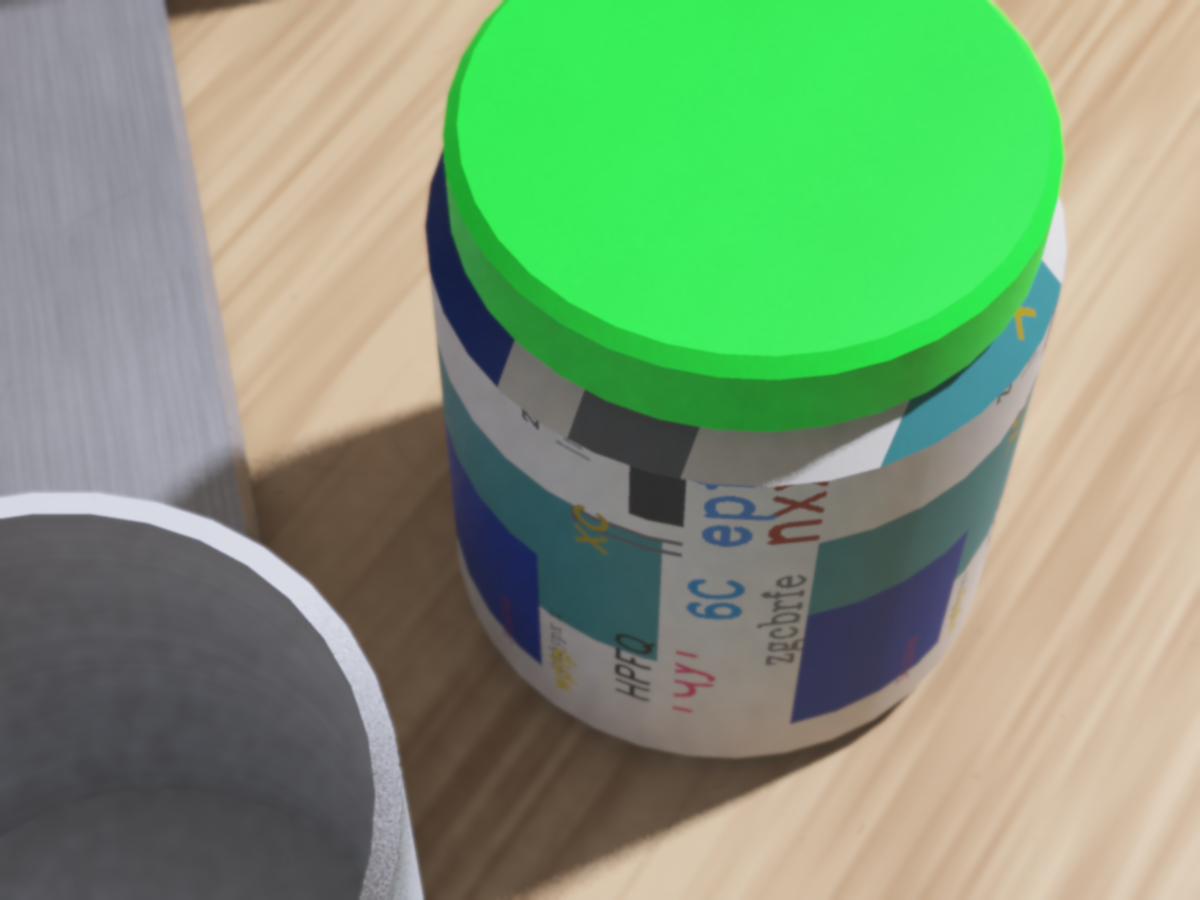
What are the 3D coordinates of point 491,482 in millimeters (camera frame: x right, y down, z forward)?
(-15, 4, 303)

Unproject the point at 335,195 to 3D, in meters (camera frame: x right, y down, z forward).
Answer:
(-0.049, -0.047, 0.405)

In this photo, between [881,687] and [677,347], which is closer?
[677,347]

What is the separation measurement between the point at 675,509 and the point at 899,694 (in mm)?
77

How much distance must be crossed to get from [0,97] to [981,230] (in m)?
0.209

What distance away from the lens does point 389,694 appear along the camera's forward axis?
34.9 centimetres

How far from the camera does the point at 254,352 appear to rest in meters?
0.386

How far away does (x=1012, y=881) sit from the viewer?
0.331m

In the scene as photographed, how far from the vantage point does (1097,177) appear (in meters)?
0.408

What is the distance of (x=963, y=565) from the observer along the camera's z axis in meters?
0.319

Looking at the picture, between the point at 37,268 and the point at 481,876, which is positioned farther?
the point at 37,268

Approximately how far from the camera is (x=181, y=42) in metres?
0.427

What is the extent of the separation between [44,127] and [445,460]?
99 millimetres

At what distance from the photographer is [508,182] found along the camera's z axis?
0.895 ft

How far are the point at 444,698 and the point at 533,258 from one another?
0.104 m

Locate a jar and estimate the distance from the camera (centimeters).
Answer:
(738, 347), 25.9 centimeters

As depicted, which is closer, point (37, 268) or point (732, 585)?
point (732, 585)

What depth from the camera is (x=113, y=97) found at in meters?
0.403
